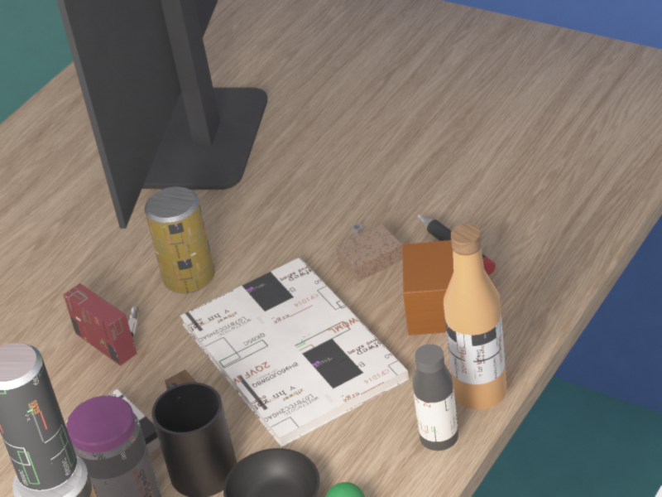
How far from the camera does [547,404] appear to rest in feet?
9.038

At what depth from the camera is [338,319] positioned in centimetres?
187.9

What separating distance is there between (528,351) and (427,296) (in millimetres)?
131

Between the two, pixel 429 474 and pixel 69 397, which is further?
pixel 69 397

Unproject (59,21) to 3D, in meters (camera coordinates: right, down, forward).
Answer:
(-0.663, -0.554, 3.899)

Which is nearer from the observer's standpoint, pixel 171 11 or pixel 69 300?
pixel 69 300

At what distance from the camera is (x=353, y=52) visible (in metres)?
2.320

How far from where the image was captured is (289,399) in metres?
1.791

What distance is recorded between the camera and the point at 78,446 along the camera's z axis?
161.2cm

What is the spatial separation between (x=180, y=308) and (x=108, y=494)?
1.173 ft

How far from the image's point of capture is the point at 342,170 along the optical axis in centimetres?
211.6

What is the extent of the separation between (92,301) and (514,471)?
1.016m

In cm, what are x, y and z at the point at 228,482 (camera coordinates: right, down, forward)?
(-10.8, 24.8, 169.5)

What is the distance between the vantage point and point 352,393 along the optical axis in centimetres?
178.5

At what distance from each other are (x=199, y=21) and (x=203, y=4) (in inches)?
1.26

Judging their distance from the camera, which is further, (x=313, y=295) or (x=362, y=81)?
(x=362, y=81)

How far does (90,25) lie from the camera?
179.3cm
